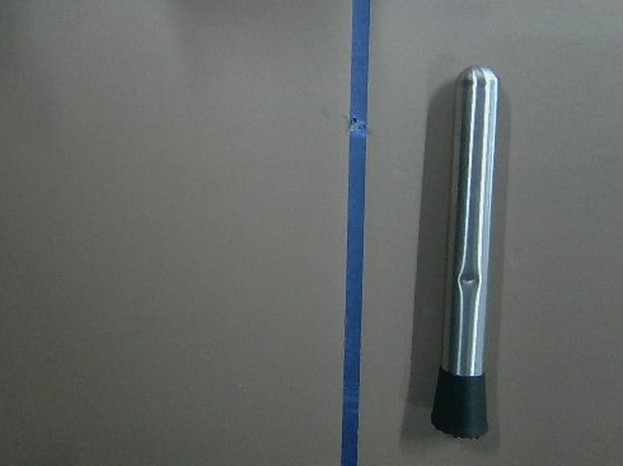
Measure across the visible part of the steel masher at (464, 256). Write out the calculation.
Physical span ≈ 21.0 cm
Endpoints: (459, 437), (471, 69)
Span in pixels = sqrt((471 - 459)^2 + (437 - 69)^2) = 368 px
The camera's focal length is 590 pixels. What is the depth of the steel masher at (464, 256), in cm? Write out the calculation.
Depth = focal length * physical span / span in pixels = 590 * 21.0 / 368 = 33.7 cm
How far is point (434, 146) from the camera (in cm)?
34.2
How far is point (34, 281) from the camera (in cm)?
35.1
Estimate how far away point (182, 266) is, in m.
0.350
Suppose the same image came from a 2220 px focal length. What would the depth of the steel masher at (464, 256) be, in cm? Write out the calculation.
Depth = focal length * physical span / span in pixels = 2220 * 21.0 / 368 = 126.7 cm
